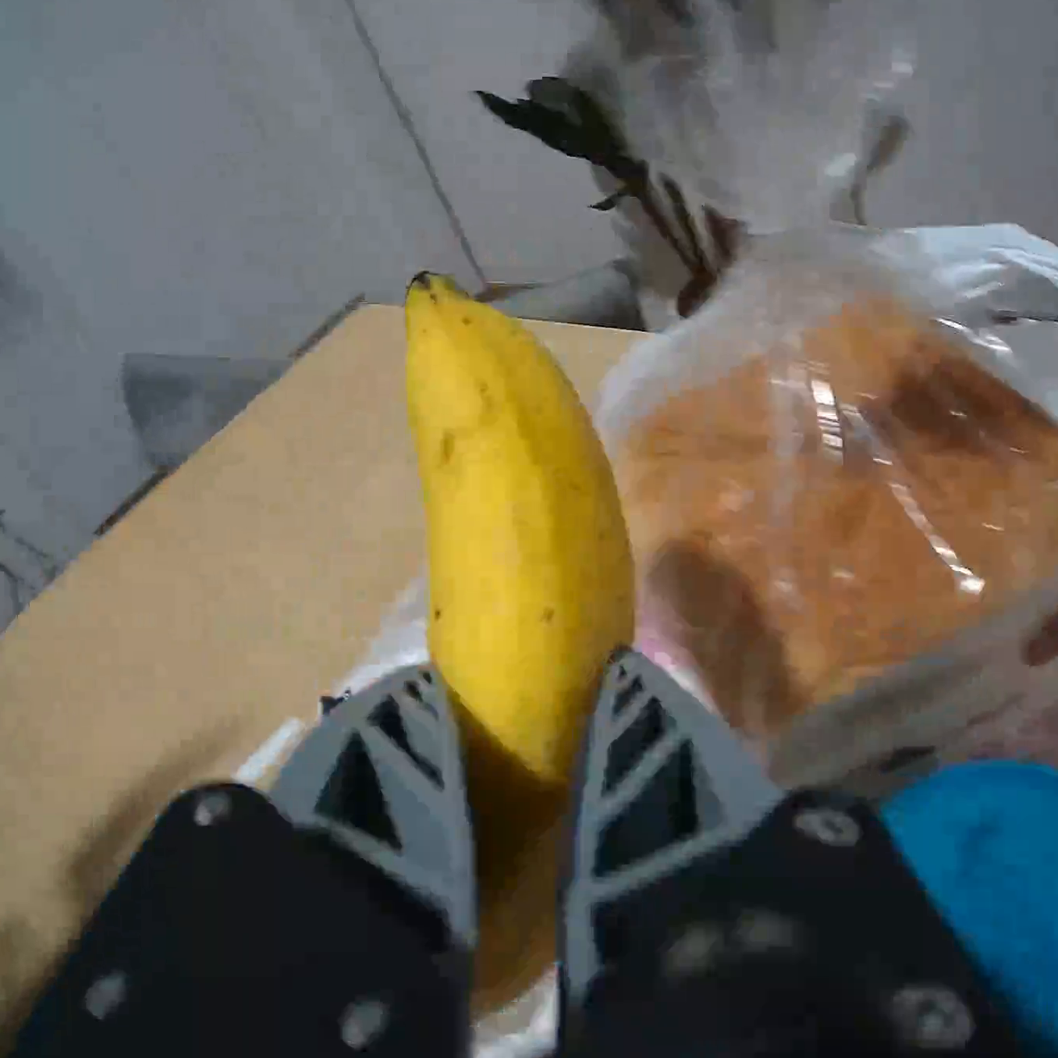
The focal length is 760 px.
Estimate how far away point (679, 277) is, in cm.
170.3
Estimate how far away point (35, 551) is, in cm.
211.1
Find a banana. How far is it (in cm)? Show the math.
Position in the image: (526, 530)
Edge pixels: (505, 316), (547, 791)
Apparent span = √((547 − 505)² + (791 − 316)²) = 477 px
Actual span ≈ 7.6 cm
Distance = focal length × actual span ÷ apparent span = 760 × 7.6 ÷ 477 = 12.1 cm
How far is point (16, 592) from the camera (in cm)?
209.5
